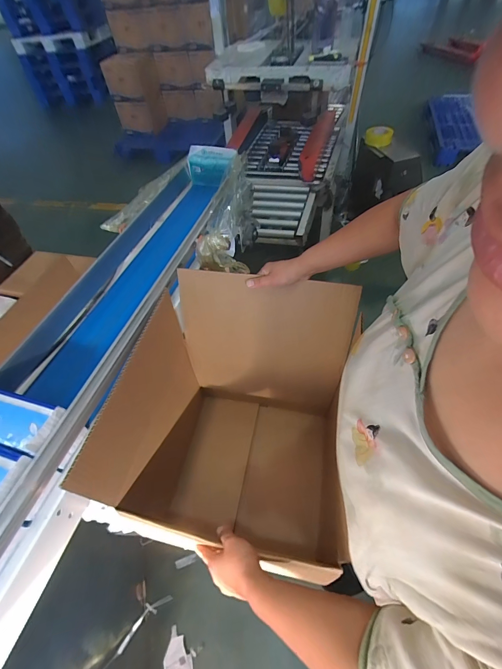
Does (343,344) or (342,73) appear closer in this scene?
(343,344)

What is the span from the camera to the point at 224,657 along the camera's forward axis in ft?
2.983

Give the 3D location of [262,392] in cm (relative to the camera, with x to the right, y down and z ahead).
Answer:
(3.0, 15.7, 80.7)

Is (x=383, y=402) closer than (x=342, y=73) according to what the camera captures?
Yes

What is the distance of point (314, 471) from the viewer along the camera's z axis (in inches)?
28.88

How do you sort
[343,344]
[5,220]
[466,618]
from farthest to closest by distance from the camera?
1. [5,220]
2. [343,344]
3. [466,618]

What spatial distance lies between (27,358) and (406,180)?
1.962 meters

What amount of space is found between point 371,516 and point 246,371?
48.5 cm

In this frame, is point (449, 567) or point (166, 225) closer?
point (449, 567)

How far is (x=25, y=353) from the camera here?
0.501 metres

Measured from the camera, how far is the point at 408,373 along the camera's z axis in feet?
0.774

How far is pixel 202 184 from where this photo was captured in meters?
0.899

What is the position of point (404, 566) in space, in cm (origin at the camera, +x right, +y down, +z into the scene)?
(10.7, 16.1, 20.8)

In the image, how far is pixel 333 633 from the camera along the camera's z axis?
0.296 meters

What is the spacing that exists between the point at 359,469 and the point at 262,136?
91.42 inches

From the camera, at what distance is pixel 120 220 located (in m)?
0.730

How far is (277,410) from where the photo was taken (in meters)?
0.840

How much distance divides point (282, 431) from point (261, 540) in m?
0.244

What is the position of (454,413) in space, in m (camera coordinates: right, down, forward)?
(0.124, 0.048, 0.183)

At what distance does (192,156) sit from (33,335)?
642mm

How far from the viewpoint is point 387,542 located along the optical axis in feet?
0.743

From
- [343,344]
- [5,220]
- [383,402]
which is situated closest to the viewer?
[383,402]

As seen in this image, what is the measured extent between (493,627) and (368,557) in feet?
0.417
